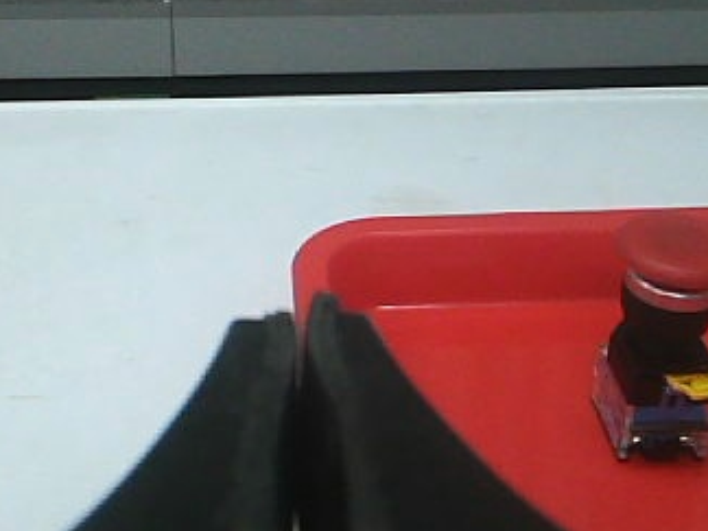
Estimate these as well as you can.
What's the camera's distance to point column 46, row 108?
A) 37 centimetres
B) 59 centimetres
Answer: B
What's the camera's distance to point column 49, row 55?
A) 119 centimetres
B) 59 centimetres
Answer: B
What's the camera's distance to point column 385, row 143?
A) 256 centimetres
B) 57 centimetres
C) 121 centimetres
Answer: B
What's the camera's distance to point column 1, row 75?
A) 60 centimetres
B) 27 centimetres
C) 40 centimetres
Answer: A
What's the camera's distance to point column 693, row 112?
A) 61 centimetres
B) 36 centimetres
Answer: A
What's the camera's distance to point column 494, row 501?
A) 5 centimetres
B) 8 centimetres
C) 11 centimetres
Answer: B
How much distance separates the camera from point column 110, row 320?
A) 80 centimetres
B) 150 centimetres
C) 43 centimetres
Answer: C
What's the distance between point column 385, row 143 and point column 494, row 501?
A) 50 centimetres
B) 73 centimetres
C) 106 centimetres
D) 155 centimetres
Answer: A
